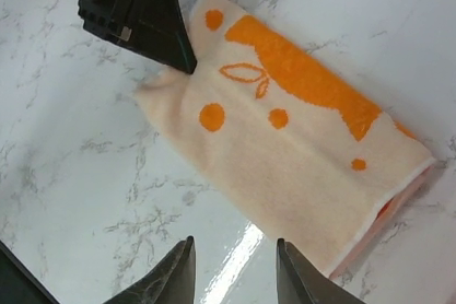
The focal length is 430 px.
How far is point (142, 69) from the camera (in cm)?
42.5
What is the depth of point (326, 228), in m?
0.325
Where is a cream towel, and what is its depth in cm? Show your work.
Pixel: (311, 160)
Edges: (230, 198), (326, 69)
Size in pixels = sqrt((326 - 230)^2 + (198 - 69)^2) = 161 px
Real size ≈ 13.1 cm
Depth = focal length * real size / size in pixels = 430 * 13.1 / 161 = 35.0 cm
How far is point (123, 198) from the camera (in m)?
0.416
